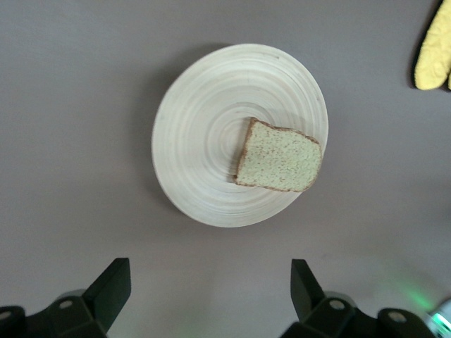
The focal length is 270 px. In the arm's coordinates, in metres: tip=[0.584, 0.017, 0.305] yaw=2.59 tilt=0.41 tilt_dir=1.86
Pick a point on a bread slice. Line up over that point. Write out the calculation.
Bread slice: pixel (280, 158)
Going straight down, the gripper lands at: (163, 154)
Gap right in the image ≈ 0.198 m
Gap up in the image ≈ -0.031 m
Image right, in the arm's axes = (cos(yaw), sin(yaw)) = (cos(2.59), sin(2.59)) = (-0.852, 0.524)
Image up, in the arm's axes = (-sin(yaw), cos(yaw)) = (-0.524, -0.852)
Move = gap right × image right + gap up × image up = 0.198 × (-0.852, 0.524) + (-0.031) × (-0.524, -0.852) = (-0.152, 0.130) m
Target = tip + move = (0.584, 0.017) + (-0.152, 0.130) = (0.432, 0.147) m
Length of the move = √((-0.152)² + 0.130²) = 0.200 m
Lined up before moving (within 0.02 m)? 0.200 ≥ 0.02, so no
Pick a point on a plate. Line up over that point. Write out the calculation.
Plate: pixel (240, 82)
Going straight down, the gripper lands at: (163, 154)
Gap right in the image ≈ 0.128 m
Gap up in the image ≈ 0.097 m
Image right, in the arm's axes = (cos(yaw), sin(yaw)) = (cos(2.59), sin(2.59)) = (-0.852, 0.524)
Image up, in the arm's axes = (-sin(yaw), cos(yaw)) = (-0.524, -0.852)
Move = gap right × image right + gap up × image up = 0.128 × (-0.852, 0.524) + 0.097 × (-0.524, -0.852) = (-0.160, -0.016) m
Target = tip + move = (0.584, 0.017) + (-0.160, -0.016) = (0.424, 0.001) m
Length of the move = √((-0.160)² + (-0.016)²) = 0.161 m
Lined up before moving (within 0.02 m)? 0.161 ≥ 0.02, so no
